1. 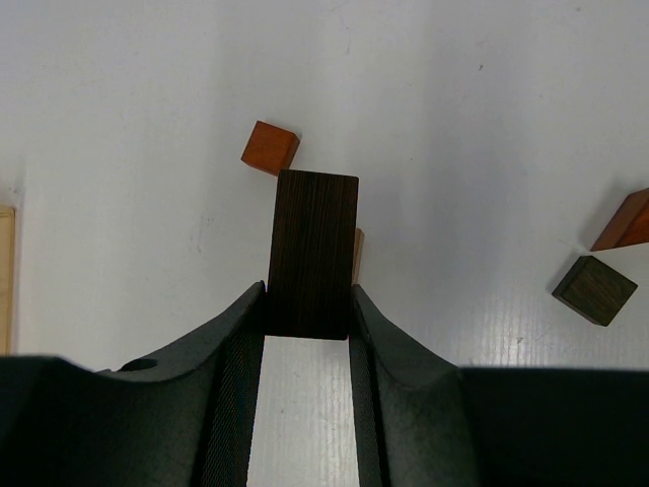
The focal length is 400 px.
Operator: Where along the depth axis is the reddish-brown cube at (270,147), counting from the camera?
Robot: roughly 265 mm
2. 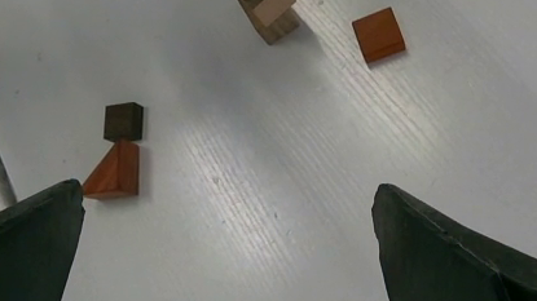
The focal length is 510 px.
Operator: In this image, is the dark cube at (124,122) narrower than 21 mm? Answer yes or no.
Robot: no
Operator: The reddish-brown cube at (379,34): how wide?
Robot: roughly 29 mm
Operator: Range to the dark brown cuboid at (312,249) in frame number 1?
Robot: roughly 141 mm
